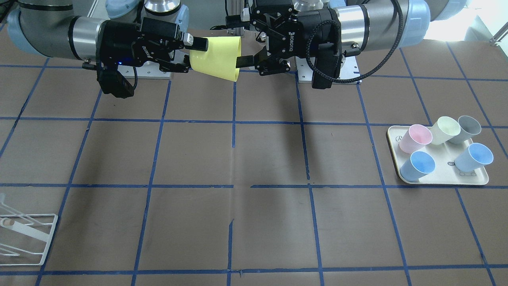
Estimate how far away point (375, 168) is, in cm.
90.6
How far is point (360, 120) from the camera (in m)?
0.993
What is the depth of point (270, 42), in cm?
46.6
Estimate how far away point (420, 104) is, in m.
1.045
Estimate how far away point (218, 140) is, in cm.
93.4
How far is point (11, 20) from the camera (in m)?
0.452
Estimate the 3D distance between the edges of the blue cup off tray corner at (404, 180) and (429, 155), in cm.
10.5
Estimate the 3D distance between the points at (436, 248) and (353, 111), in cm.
50.5
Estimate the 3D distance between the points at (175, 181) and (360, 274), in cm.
58.9
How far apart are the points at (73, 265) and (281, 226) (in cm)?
56.0
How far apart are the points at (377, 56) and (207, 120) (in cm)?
76.8
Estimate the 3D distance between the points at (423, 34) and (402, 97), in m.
0.678
